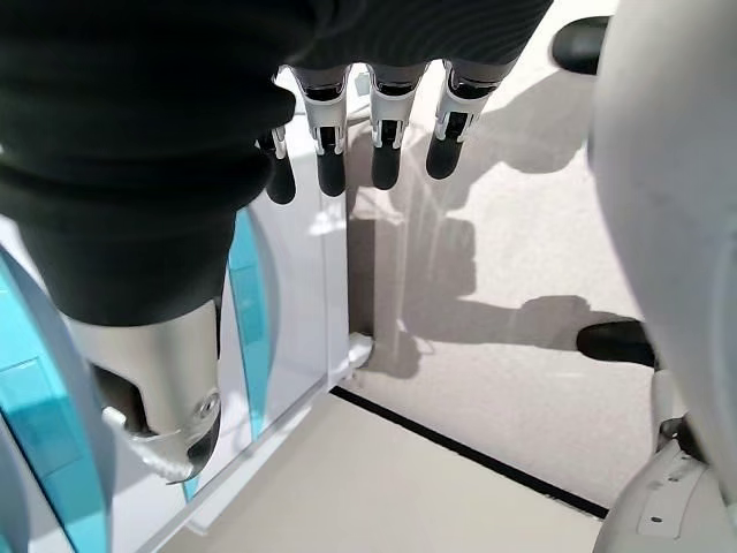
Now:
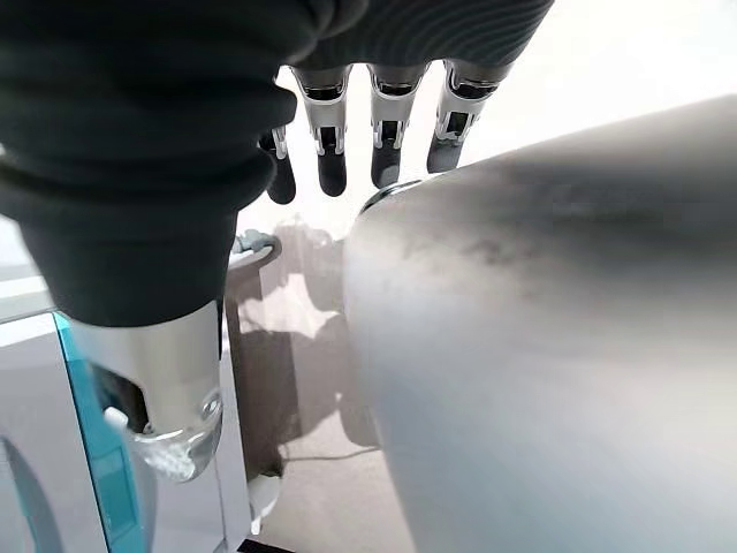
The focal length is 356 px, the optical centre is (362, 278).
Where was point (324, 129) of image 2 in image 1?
on the gripper
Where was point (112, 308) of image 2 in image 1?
on the gripper
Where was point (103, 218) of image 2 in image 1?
on the gripper
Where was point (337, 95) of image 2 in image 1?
on the gripper
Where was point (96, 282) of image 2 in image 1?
on the gripper
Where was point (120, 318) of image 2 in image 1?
on the gripper
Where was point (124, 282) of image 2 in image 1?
on the gripper
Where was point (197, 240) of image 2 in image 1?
on the gripper
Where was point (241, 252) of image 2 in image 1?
[365, 96]
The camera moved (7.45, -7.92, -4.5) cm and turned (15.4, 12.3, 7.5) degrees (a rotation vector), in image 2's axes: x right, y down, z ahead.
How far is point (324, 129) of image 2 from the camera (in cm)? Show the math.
In image 1: it moves with the camera, so can't triangulate
Estimated depth ≈ 13.0 cm
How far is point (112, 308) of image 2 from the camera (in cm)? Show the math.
In image 1: it moves with the camera, so can't triangulate
Estimated depth ≈ 5.3 cm
